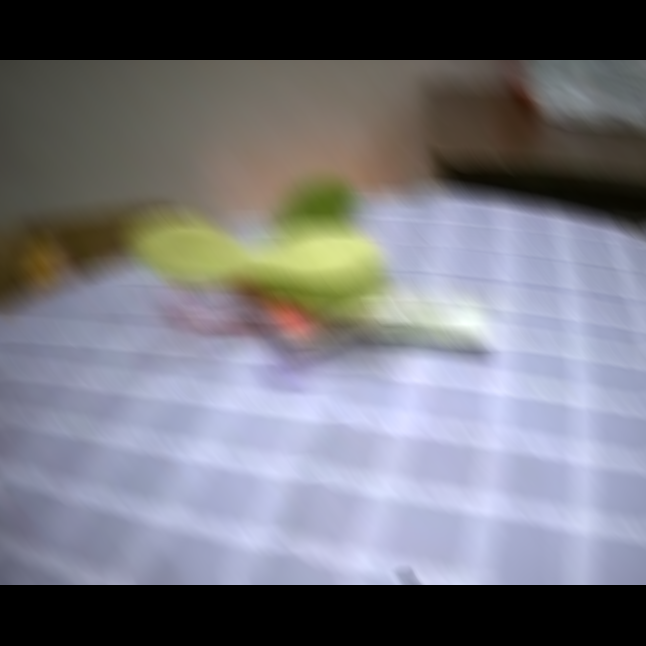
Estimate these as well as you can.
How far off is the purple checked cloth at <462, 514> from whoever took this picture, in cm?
Roughly 20.1 cm
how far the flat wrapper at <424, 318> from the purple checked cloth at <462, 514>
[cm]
Roughly 10.3 cm
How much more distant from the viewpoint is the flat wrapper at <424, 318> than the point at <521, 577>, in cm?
Roughly 10.0 cm
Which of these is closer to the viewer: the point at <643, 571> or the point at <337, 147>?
The point at <643, 571>
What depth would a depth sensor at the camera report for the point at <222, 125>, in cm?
Roughly 108.7 cm
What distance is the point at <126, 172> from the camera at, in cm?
Roughly 116.4 cm
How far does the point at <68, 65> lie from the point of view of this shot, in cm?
Roughly 102.6 cm
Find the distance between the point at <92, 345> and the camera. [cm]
Roughly 30.5 cm
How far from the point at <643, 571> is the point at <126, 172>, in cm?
Roughly 118.5 cm
